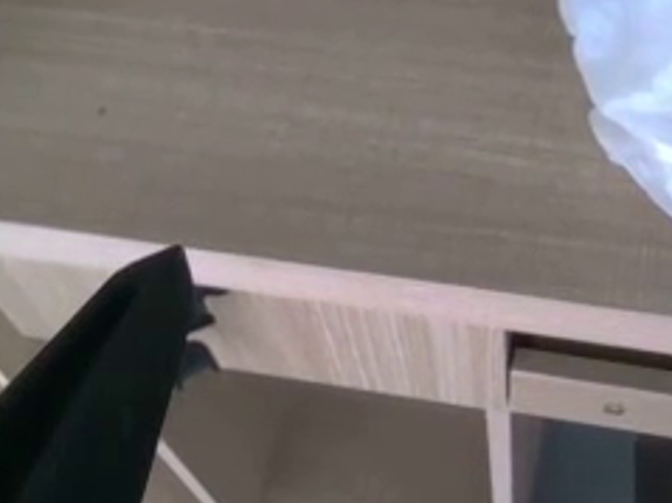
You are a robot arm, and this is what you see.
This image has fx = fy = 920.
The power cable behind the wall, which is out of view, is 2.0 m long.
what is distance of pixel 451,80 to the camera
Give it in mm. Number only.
441
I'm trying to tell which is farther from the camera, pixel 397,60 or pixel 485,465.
pixel 485,465
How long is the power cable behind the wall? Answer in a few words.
2.0 m
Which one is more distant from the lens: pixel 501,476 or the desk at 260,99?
pixel 501,476
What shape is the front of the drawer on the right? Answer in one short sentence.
The front of the drawer is rectangular.
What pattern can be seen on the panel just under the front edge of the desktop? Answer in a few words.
Streaky wood grain
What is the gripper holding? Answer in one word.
Nothing
